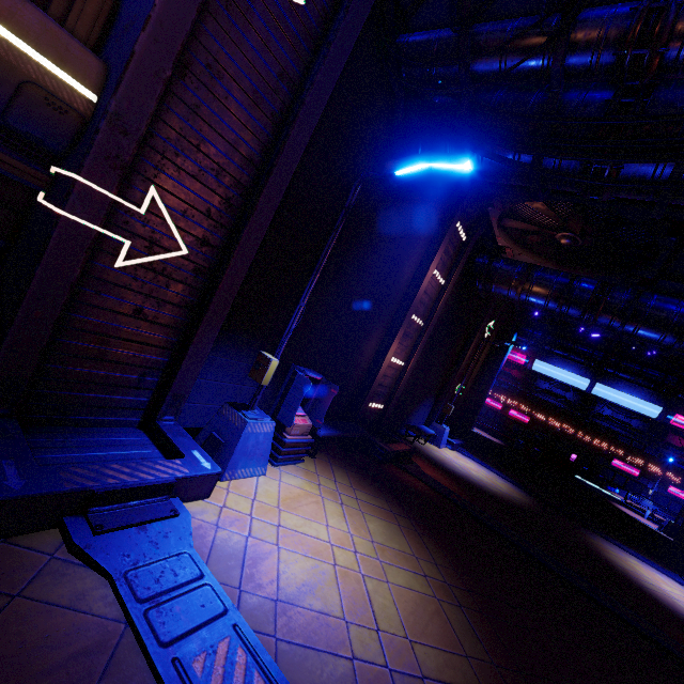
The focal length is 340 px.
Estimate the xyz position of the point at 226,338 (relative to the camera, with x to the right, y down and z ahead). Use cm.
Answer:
(-220, -7, 648)

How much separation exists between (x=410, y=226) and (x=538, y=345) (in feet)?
92.3

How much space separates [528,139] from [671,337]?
9837 millimetres

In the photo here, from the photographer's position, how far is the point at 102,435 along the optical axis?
4.95 meters

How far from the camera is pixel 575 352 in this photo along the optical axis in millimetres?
30734

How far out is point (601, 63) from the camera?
4973mm

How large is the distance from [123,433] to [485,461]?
1873 cm

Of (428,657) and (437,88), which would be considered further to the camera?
(437,88)

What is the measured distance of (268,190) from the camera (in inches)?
217

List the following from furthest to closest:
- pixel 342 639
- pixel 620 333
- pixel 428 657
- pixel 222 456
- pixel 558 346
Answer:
pixel 558 346, pixel 620 333, pixel 222 456, pixel 428 657, pixel 342 639

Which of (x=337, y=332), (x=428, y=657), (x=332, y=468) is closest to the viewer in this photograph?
(x=428, y=657)

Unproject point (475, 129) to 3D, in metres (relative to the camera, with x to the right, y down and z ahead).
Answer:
(2.36, -3.76, 6.06)

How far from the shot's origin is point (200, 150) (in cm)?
471

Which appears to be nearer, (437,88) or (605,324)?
(437,88)

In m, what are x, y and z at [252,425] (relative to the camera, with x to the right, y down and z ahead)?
(-1.54, 1.44, 5.89)

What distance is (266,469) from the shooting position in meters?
6.43

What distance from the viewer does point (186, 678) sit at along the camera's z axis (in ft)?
8.86

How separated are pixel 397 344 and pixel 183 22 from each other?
29.5 feet

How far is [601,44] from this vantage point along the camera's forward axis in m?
4.84

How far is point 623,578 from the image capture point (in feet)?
34.3

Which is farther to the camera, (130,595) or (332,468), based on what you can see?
(332,468)

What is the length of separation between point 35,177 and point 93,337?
1.96 meters

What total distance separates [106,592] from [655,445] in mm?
37600
